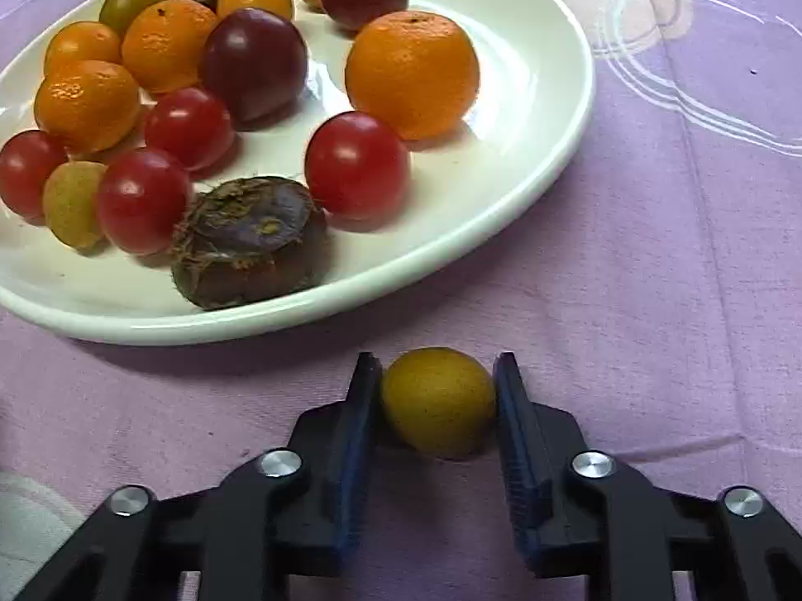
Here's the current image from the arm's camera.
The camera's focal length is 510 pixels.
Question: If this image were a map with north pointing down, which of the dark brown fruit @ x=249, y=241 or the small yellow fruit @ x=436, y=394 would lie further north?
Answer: the small yellow fruit

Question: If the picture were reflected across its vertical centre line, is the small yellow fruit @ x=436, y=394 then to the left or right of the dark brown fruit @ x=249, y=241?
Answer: left

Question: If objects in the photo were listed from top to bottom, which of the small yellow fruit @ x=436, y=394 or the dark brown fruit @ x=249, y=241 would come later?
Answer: the small yellow fruit

